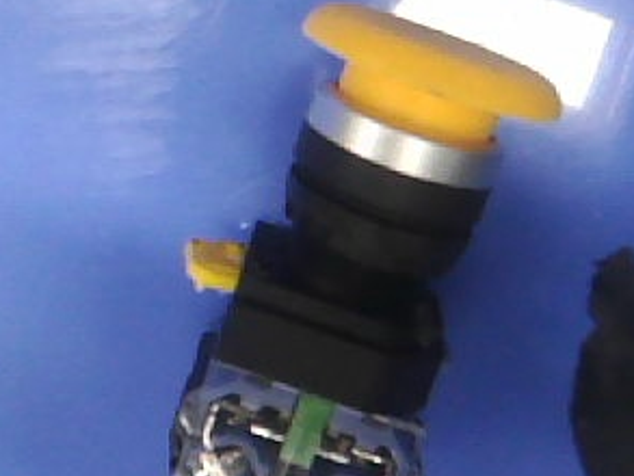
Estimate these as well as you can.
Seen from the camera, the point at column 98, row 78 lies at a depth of 0.169 m.
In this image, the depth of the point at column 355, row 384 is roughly 0.153 m.
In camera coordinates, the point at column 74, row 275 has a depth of 0.177 m.
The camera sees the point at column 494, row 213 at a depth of 0.173 m.
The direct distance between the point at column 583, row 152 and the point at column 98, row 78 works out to 0.078 m.
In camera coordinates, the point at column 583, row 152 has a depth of 0.169 m.
